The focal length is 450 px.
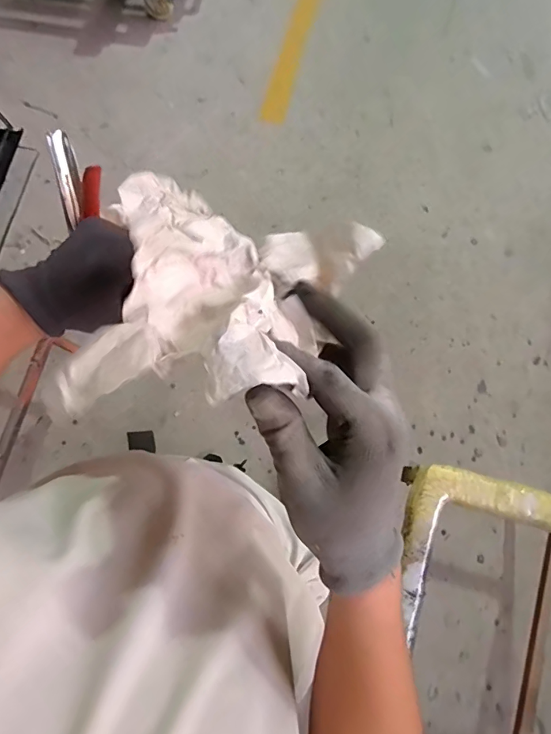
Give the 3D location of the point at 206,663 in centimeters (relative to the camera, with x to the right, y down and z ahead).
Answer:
(-4.4, 19.1, 28.8)

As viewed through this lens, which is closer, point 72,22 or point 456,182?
point 456,182

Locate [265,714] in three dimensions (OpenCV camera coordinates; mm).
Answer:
(-6, 228, 293)

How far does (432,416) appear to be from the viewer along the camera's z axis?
1611 mm

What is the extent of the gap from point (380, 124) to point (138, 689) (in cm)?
206.1

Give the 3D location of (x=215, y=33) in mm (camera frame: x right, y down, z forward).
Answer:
(-274, -1519, 2038)

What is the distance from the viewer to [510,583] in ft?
4.927

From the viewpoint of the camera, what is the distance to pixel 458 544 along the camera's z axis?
150.3cm

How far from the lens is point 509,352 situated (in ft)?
5.300

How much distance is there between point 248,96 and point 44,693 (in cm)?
218.3

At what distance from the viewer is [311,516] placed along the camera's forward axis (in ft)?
0.806

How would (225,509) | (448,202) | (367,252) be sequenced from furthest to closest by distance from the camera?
1. (448,202)
2. (225,509)
3. (367,252)

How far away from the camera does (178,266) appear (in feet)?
0.855

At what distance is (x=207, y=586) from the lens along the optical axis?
0.352 m

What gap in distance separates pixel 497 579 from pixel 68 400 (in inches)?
65.55

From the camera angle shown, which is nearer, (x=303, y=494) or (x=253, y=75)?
(x=303, y=494)

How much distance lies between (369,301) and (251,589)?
1.356m

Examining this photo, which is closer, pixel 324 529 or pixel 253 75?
pixel 324 529

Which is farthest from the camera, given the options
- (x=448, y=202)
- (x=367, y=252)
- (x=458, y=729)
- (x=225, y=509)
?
(x=448, y=202)

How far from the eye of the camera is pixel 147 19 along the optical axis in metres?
2.125

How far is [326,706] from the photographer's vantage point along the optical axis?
316mm

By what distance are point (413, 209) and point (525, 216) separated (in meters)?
0.429

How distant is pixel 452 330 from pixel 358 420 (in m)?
1.568
